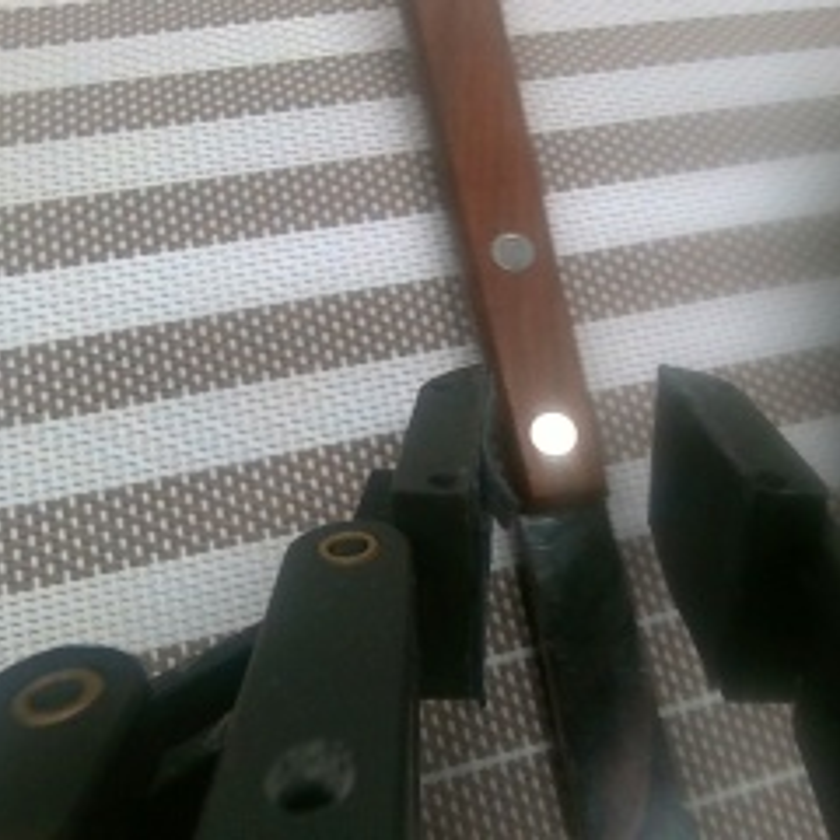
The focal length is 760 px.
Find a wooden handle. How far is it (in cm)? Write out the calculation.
Position in the image: (519, 313)
Endpoints: (468, 257), (547, 239)
Size in pixels = √((547 - 468)² + (257 - 239)²) = 81 px
True size ≈ 1.1 cm
Depth = focal length · true size / size in pixels = 760 · 1.1 / 81 = 10.3 cm
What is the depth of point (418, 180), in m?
0.122
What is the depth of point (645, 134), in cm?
12.9
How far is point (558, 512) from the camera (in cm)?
9.7
